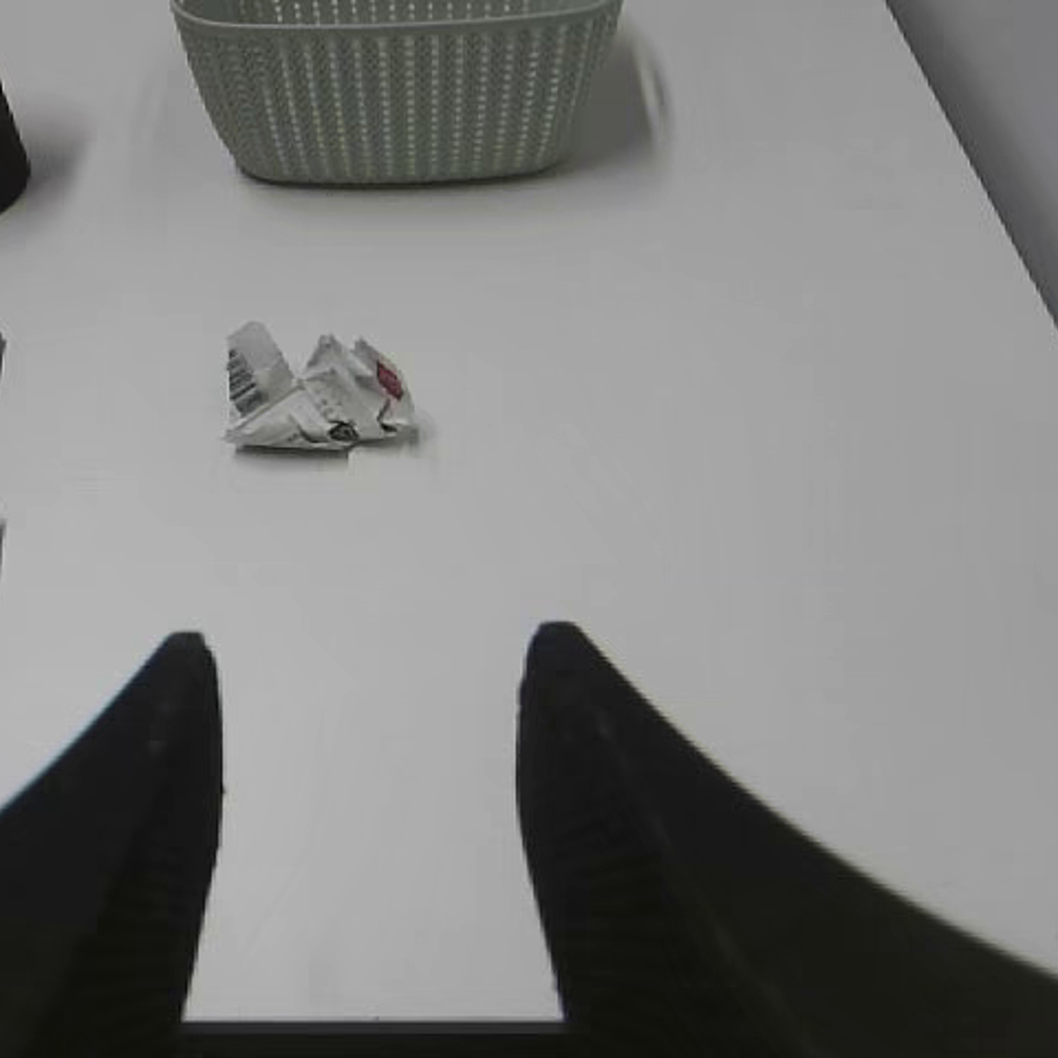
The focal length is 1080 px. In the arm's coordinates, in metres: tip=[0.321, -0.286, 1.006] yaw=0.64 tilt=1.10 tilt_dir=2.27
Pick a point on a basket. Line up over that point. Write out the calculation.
Basket: pixel (402, 91)
Going straight down, the gripper lands: below the picture
Gap right in the picture ≈ 0.004 m
Gap up in the picture ≈ 0.364 m
Picture right, in the arm's axes = (cos(yaw), sin(yaw)) = (cos(0.64), sin(0.64)) = (0.802, 0.597)
Picture up, in the arm's axes = (-sin(yaw), cos(yaw)) = (-0.597, 0.802)
Move = gap right × picture right + gap up × picture up = 0.004 × (0.802, 0.597) + 0.364 × (-0.597, 0.802) = (-0.214, 0.294) m
New position = tip + move = (0.321, -0.286) + (-0.214, 0.294) = (0.107, 0.008) m
Length of the move = √((-0.214)² + 0.294²) = 0.364 m
Lined up already (within 0.02 m)? 0.364 ≥ 0.02, so no
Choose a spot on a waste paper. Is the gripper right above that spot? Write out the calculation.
Waste paper: pixel (318, 395)
Going straight down, the gripper lands: below the picture
Gap right in the picture ≈ -0.035 m
Gap up in the picture ≈ 0.231 m
Picture right, in the arm's axes = (cos(yaw), sin(yaw)) = (cos(0.64), sin(0.64)) = (0.802, 0.597)
Picture up, in the arm's axes = (-sin(yaw), cos(yaw)) = (-0.597, 0.802)
Move = gap right × picture right + gap up × picture up = -0.035 × (0.802, 0.597) + 0.231 × (-0.597, 0.802) = (-0.166, 0.164) m
New position = tip + move = (0.321, -0.286) + (-0.166, 0.164) = (0.155, -0.122) m
Length of the move = √((-0.166)² + 0.164²) = 0.233 m
Lined up (within 0.02 m)? 0.233 ≥ 0.02, so no
